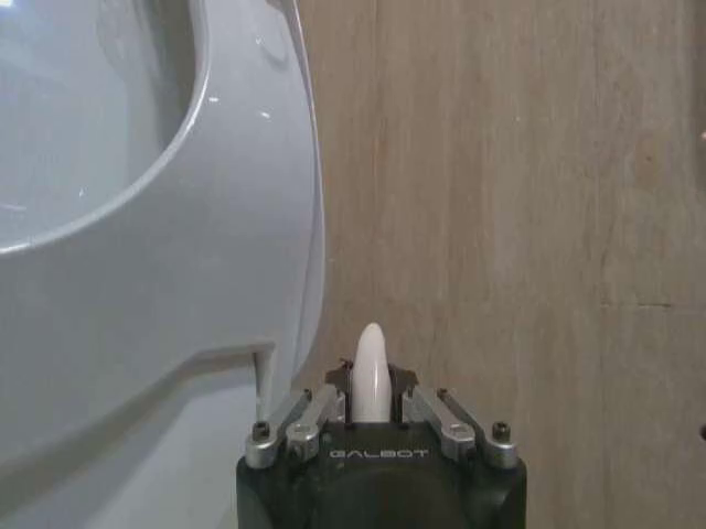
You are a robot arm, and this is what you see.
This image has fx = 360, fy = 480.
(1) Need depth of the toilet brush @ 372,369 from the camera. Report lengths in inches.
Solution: Its depth is about 7.3 inches.
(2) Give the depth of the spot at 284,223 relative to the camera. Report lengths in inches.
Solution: Around 9.1 inches.
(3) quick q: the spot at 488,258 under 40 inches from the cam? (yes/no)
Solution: yes
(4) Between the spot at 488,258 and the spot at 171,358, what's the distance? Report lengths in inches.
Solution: Straight line: 15.3 inches.
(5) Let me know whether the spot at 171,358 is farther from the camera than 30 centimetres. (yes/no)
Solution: no
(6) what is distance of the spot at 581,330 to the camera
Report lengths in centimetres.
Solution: 40.2 centimetres or so.
